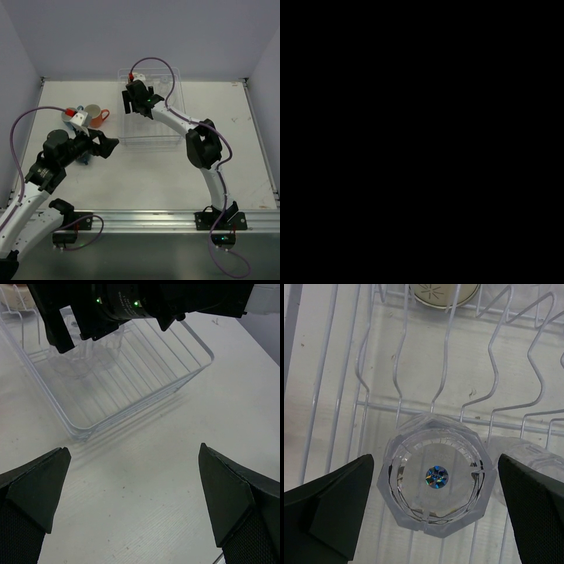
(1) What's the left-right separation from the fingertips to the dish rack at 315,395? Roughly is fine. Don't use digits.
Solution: Left: twelve centimetres
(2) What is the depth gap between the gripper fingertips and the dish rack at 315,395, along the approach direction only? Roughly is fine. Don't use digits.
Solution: Nine centimetres
